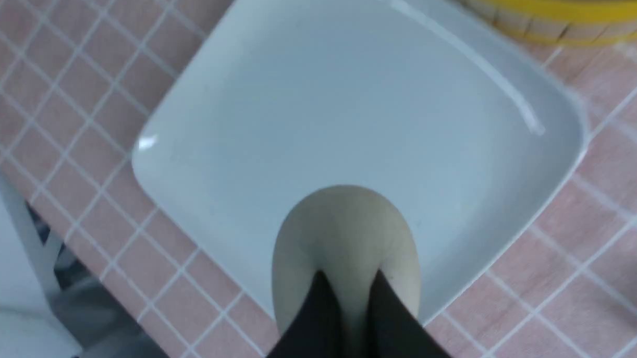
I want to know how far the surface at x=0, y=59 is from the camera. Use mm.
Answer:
427mm
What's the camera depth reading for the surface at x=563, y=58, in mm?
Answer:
282mm
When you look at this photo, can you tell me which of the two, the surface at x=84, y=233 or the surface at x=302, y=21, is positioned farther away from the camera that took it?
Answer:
The surface at x=84, y=233
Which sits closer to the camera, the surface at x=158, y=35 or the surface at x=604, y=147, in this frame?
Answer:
The surface at x=604, y=147
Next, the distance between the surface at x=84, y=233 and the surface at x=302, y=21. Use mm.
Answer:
253mm
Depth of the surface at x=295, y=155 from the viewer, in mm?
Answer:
334mm
